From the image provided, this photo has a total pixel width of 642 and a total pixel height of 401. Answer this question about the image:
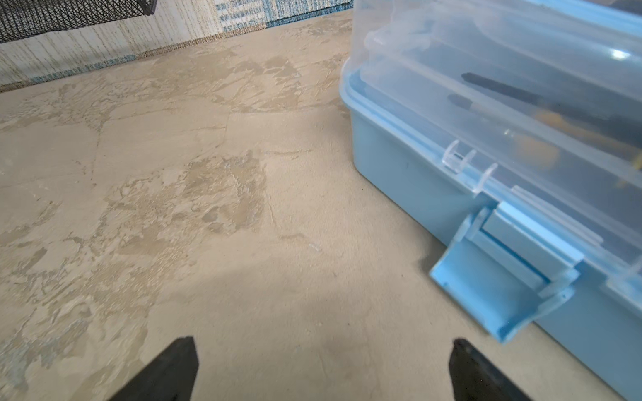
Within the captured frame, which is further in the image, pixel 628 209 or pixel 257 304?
pixel 257 304

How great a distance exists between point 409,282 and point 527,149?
95 millimetres

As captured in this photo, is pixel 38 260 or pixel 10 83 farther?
pixel 10 83

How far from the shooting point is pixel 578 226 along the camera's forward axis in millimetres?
106

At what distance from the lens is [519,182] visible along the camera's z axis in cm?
12.2

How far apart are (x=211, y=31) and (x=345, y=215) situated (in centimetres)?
36.9

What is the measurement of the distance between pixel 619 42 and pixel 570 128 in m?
0.035

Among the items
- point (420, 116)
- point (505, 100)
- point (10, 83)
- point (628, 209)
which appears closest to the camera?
point (628, 209)

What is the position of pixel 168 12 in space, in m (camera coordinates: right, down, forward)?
(-0.214, -0.247, 0.386)

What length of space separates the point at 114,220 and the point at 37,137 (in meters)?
0.183

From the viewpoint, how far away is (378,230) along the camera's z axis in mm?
199

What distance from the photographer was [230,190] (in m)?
0.235

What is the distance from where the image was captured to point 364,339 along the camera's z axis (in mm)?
163

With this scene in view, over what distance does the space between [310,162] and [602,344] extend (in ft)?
0.652

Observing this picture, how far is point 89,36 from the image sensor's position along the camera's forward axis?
38.6cm

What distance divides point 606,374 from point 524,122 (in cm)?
12.0

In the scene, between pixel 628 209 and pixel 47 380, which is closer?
pixel 628 209

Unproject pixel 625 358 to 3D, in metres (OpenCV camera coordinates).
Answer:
(0.128, 0.062, 0.118)

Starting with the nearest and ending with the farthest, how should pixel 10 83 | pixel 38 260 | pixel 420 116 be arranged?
pixel 420 116
pixel 38 260
pixel 10 83

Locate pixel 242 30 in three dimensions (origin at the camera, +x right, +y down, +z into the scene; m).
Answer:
(-0.120, -0.243, 0.420)

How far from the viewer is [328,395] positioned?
150 millimetres

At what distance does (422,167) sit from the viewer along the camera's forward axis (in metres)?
0.154

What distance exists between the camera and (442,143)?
0.457 feet
